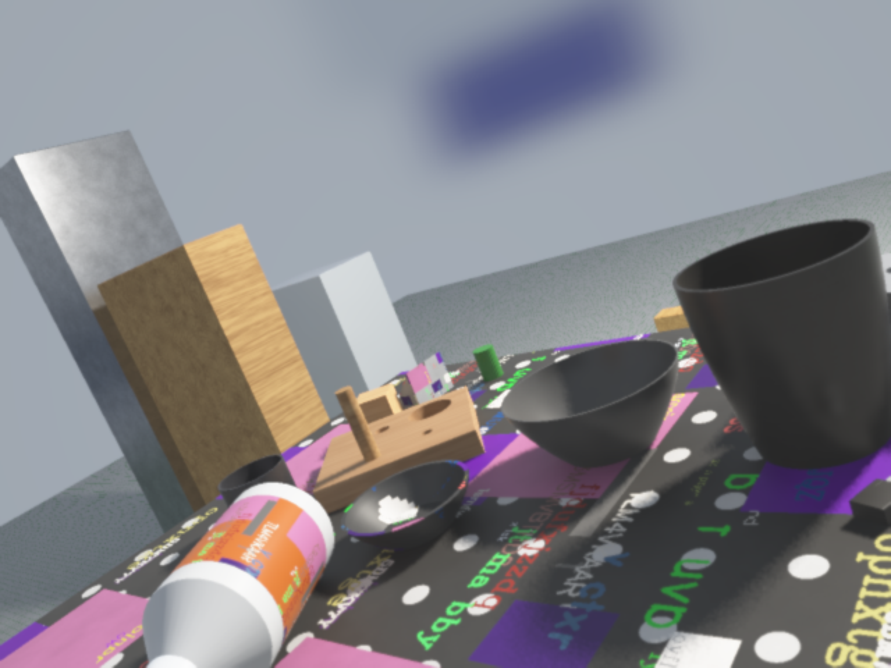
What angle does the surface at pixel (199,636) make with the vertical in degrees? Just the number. 33
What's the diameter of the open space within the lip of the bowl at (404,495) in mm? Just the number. 83
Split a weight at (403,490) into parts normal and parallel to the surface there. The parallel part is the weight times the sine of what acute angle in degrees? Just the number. 52
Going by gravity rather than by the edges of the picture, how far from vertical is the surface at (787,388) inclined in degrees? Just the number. 9
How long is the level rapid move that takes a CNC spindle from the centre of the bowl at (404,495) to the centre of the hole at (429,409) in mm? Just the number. 170
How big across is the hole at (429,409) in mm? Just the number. 41
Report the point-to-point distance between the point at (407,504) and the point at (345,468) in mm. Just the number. 90
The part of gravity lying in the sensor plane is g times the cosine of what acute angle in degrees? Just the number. 12
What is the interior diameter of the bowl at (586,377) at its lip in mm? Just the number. 117
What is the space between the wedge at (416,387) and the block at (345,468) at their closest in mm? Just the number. 49
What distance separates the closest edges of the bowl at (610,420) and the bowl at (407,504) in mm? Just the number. 40
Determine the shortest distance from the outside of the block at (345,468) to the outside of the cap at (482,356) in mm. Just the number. 60
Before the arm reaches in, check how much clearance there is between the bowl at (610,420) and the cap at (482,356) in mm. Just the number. 186
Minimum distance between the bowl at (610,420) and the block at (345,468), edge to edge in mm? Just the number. 52
